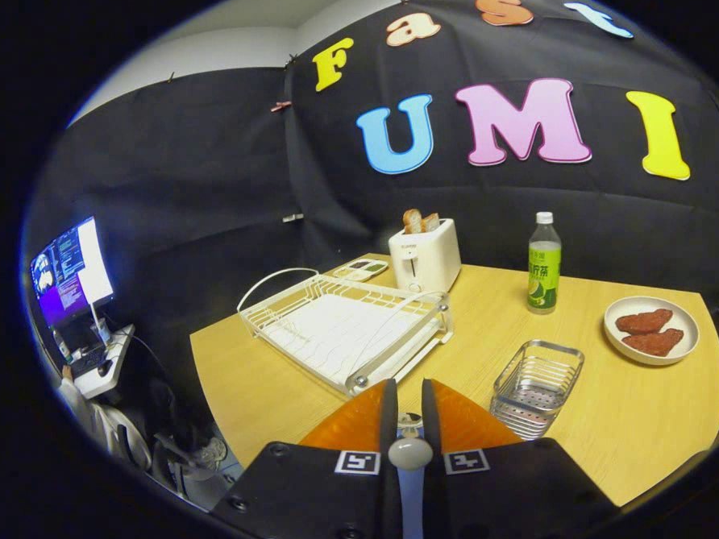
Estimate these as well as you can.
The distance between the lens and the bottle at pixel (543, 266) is 359 mm.
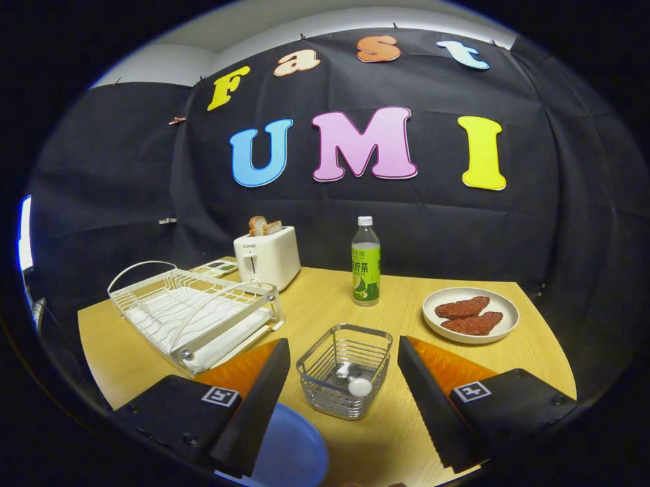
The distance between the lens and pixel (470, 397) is 49 mm.
